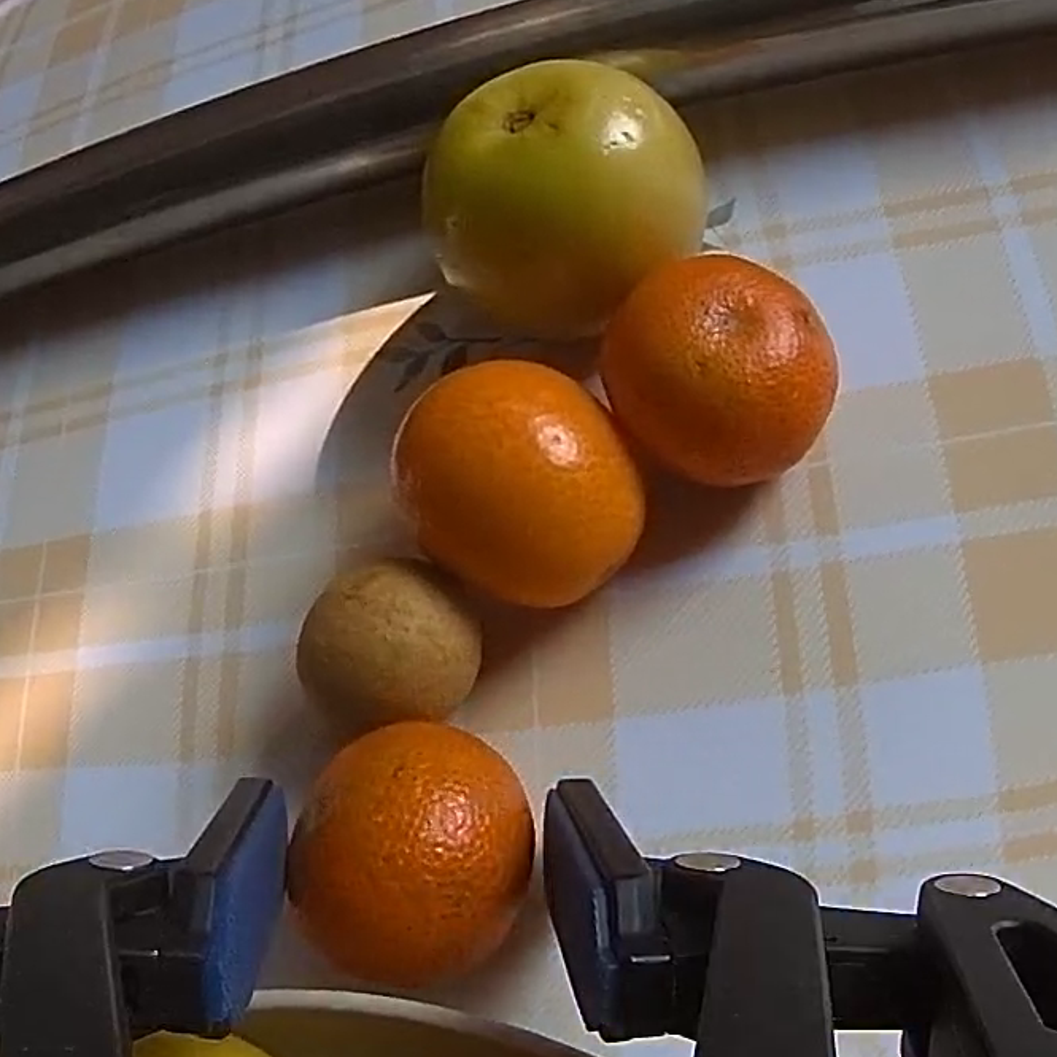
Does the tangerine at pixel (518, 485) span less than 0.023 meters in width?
no

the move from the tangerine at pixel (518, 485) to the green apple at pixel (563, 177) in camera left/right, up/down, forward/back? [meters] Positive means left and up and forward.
[-0.008, +0.048, +0.009]

